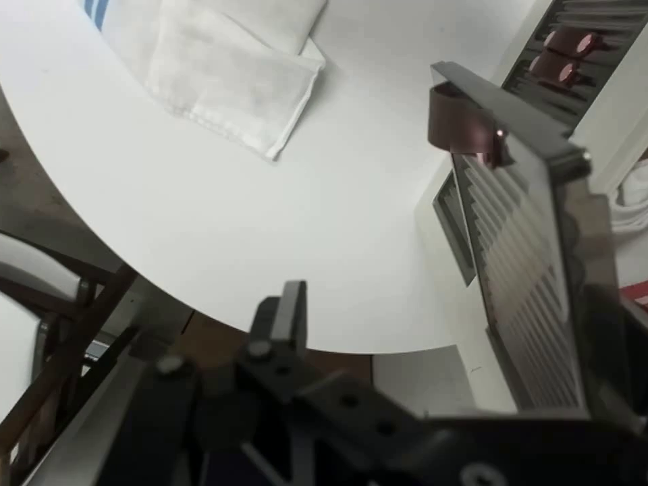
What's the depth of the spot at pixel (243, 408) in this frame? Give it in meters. ~0.114 m.
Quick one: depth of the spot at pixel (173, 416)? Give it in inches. ~3.7 in.
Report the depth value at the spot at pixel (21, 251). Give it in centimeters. ~111.4 cm.
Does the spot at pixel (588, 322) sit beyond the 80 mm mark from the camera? Yes.
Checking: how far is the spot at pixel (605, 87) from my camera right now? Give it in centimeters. ~33.0 cm.
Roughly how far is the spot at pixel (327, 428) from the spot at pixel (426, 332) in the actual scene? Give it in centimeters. ~68.9 cm.
